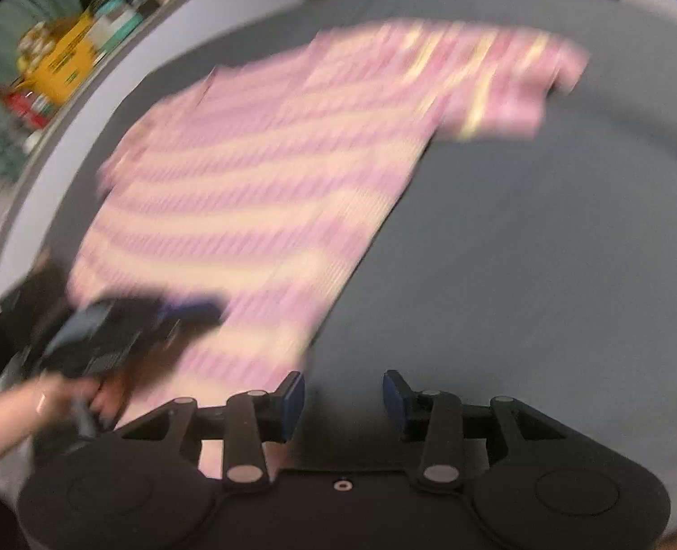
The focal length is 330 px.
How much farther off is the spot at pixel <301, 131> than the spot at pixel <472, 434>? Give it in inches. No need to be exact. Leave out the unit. 8
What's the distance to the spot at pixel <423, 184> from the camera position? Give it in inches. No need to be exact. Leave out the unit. 9
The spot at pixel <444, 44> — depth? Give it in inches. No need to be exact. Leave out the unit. 10
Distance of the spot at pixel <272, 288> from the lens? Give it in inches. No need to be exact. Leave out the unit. 9
